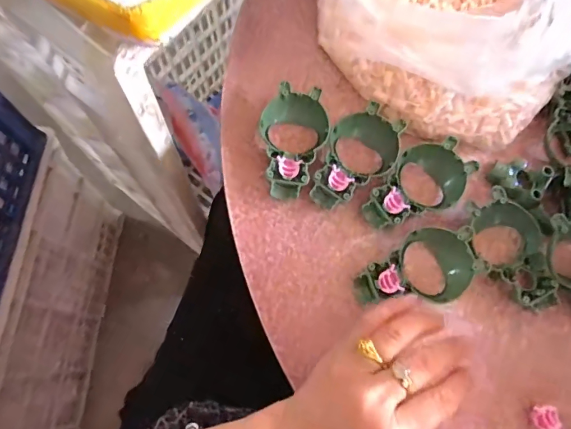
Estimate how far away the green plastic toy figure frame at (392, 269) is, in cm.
33.1
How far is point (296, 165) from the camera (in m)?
0.350
